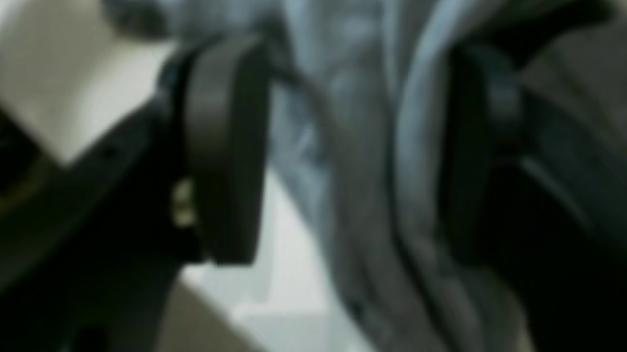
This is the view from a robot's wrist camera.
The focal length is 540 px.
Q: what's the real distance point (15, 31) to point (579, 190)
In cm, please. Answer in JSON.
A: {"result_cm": 30.7}
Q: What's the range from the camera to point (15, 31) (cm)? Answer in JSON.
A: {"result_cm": 29.3}
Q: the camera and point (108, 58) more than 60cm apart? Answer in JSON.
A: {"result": false}
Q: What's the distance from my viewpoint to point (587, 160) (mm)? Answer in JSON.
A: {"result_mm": 72}
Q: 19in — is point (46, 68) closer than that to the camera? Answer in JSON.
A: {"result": true}
